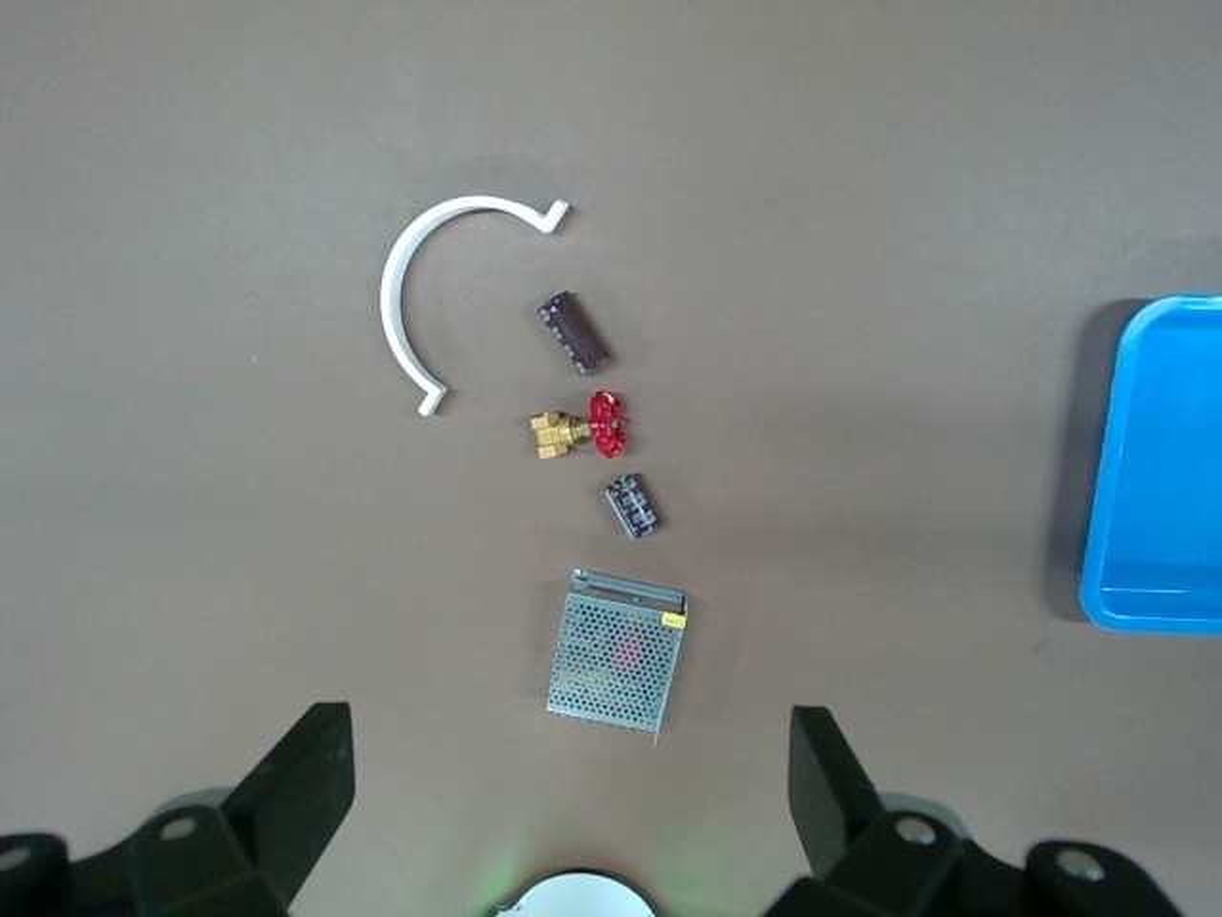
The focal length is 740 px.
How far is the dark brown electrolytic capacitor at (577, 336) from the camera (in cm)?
55.3
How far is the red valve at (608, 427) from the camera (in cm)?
56.9
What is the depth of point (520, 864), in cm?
70.3
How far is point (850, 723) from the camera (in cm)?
65.3
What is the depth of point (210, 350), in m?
0.615
